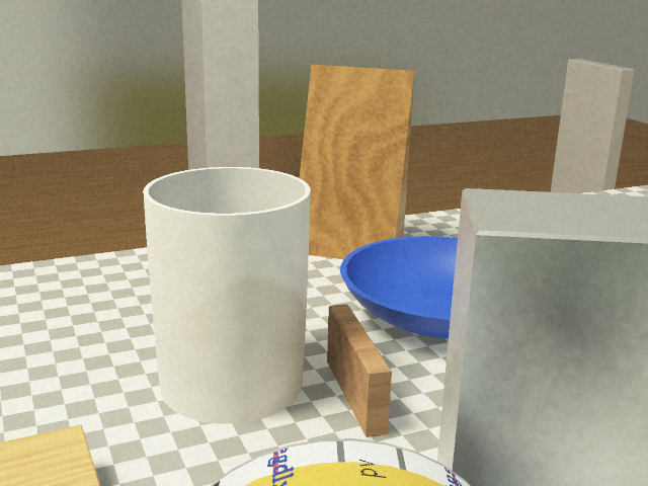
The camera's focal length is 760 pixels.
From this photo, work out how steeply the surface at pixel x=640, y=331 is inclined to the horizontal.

approximately 90 deg

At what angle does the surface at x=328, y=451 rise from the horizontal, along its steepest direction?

approximately 2 deg

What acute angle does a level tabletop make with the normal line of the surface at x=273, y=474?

approximately 68 deg

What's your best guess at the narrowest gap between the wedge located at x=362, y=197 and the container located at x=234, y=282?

approximately 116 mm

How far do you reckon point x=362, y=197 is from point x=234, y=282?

approximately 185 mm

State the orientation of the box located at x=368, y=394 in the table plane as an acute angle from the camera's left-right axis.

approximately 76 deg

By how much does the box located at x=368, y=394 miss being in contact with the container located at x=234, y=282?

approximately 12 mm

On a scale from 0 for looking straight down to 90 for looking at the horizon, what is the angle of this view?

approximately 69 deg

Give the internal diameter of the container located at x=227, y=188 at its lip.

approximately 57 mm

